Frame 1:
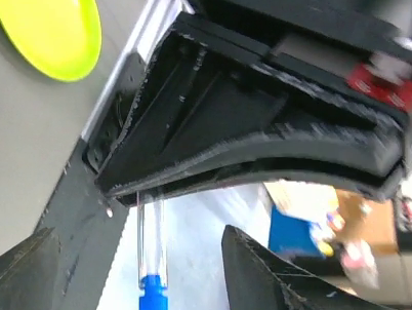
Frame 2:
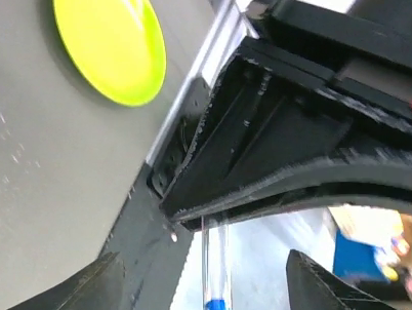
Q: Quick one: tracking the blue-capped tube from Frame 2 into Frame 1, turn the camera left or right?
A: left
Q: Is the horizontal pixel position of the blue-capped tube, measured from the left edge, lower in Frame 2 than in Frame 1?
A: no
